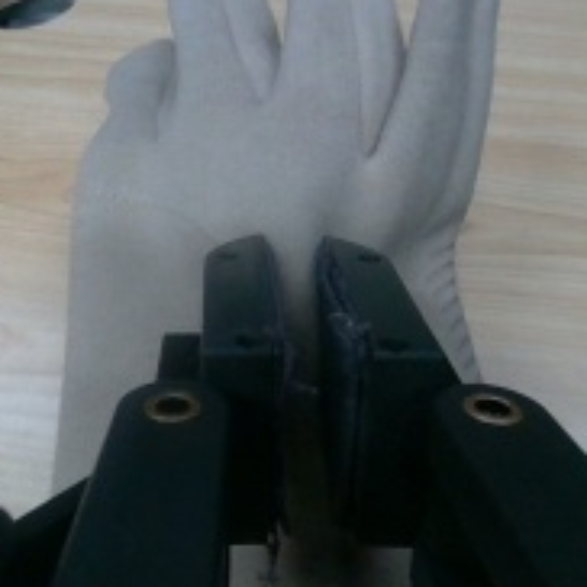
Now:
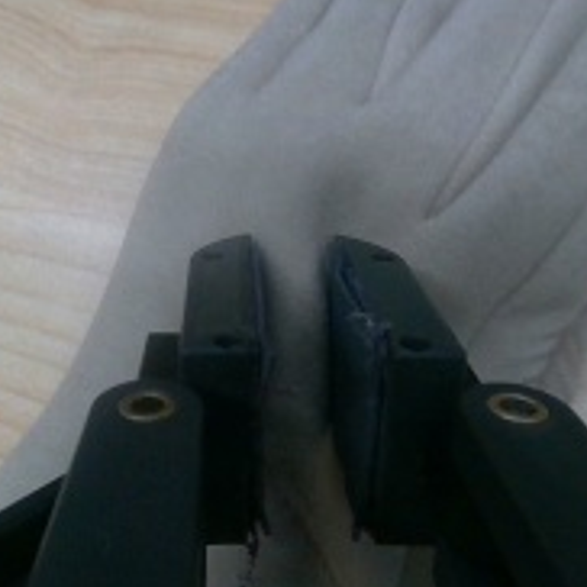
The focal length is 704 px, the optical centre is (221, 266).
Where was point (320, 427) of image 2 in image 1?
moved
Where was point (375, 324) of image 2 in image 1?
on the gripper
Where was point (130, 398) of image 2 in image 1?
on the gripper
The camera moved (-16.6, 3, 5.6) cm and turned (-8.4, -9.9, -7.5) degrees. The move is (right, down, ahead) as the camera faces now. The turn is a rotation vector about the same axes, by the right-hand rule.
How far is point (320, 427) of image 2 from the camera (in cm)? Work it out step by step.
In image 1: it moved, so can't triangulate
Estimated depth ≈ 9.4 cm
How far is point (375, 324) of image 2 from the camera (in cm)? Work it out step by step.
In image 1: it moves with the camera, so can't triangulate
Estimated depth ≈ 7.8 cm
